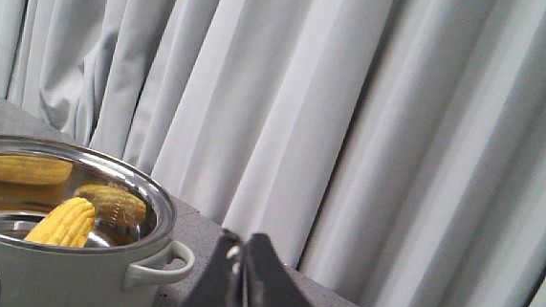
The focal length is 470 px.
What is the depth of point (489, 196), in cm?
67.0
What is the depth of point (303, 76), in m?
0.73
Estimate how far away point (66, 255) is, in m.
0.34
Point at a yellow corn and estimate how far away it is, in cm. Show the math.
Position in the image: (118, 207)
Endpoints: (102, 219), (118, 187)
Span in the image = sqrt((118 - 102)^2 + (219 - 187)^2) = 36 px
Physical span: about 4.1 cm
Distance from the camera = focal length * physical span / span in the image = 470 * 4.1 / 36 = 53.5 cm
